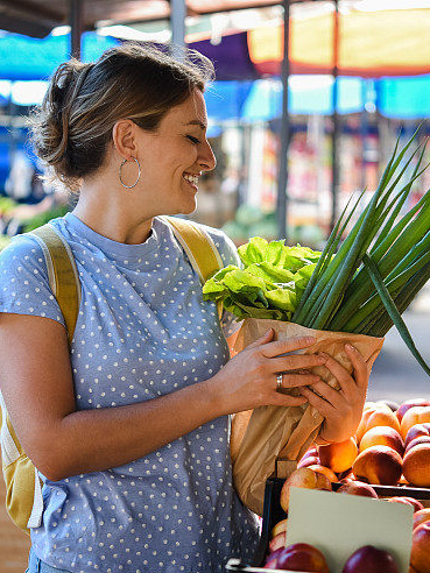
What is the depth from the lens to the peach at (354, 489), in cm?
174.1
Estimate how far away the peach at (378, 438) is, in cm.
208.8
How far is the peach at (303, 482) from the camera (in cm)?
174.1
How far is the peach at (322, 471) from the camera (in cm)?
185.5
